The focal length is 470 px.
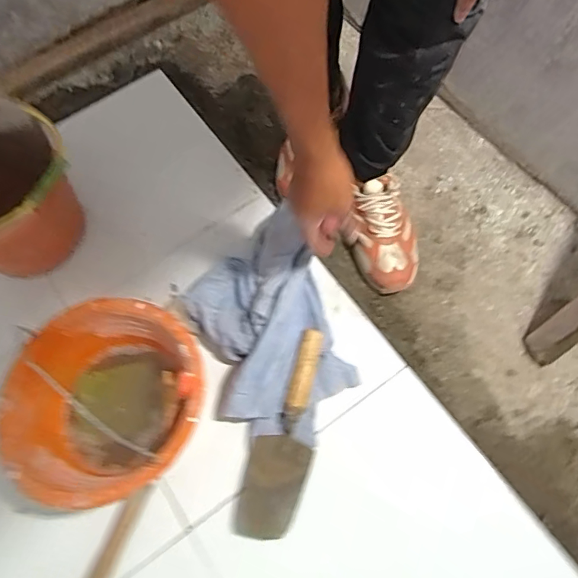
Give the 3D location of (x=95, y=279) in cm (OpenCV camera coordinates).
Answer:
(-35.1, -1.8, 84.5)

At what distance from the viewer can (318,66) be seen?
0.426 metres

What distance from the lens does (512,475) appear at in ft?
2.257

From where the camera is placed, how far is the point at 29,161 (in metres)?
0.835

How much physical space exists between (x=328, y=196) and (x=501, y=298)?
1.464 ft

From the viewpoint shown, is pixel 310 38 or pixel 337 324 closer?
pixel 310 38

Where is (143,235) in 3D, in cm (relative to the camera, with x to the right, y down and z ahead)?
(-27.5, -10.0, 87.9)

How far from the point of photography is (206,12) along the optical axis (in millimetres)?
1150

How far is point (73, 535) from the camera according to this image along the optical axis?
80.7 centimetres

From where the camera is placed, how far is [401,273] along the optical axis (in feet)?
2.614

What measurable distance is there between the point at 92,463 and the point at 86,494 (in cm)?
11.5

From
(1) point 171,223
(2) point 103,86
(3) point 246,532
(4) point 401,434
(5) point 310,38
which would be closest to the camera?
(5) point 310,38

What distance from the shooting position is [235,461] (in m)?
0.701

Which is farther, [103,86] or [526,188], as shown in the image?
[103,86]

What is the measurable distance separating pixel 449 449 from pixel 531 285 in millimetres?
318

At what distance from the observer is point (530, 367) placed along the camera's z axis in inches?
29.87

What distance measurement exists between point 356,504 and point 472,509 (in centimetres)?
16.9

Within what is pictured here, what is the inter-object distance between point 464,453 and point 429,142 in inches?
23.54

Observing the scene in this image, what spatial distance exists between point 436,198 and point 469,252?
0.133m

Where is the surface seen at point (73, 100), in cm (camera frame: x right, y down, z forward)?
(-49.6, -43.4, 107.6)

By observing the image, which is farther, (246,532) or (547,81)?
(547,81)

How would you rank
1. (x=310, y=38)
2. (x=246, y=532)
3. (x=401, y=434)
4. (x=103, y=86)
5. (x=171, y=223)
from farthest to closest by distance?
(x=103, y=86) > (x=171, y=223) > (x=401, y=434) > (x=246, y=532) > (x=310, y=38)

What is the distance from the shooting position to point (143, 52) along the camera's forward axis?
1.117m
